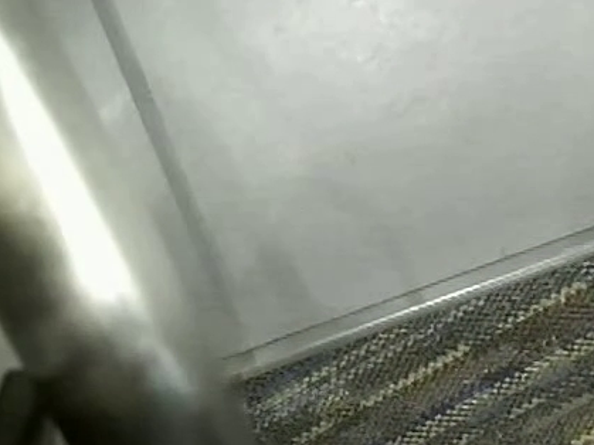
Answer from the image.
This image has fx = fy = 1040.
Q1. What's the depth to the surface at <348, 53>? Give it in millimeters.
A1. Around 907mm.

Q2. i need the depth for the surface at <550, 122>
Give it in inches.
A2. Estimated at 37.5in.

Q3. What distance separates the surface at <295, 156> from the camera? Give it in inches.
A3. Somewhere near 36.7in.

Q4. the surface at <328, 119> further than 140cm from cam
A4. no

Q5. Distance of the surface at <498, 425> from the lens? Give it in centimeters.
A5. It's roughly 105.0cm from the lens.

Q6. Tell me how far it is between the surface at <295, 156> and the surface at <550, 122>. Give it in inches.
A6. ~8.8in

